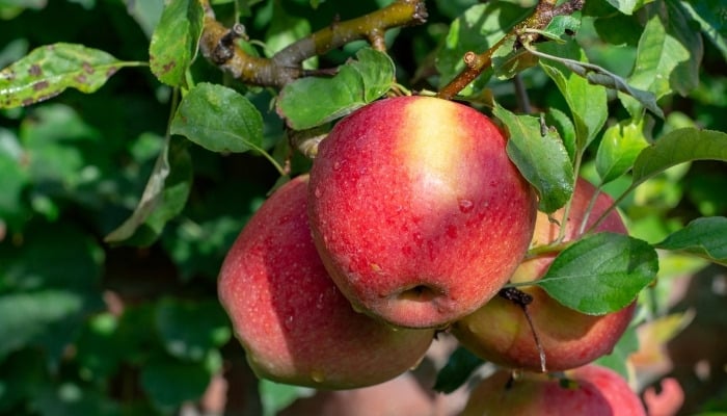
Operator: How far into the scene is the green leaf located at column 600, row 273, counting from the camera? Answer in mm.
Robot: 576 millimetres.
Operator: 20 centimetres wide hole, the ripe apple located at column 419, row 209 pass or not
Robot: Yes.
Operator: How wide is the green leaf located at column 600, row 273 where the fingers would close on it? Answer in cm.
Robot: 2.8 centimetres.
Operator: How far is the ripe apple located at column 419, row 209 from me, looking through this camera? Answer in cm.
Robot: 52.2 centimetres.
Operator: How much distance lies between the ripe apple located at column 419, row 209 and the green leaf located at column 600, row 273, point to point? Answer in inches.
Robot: 3.5 inches.
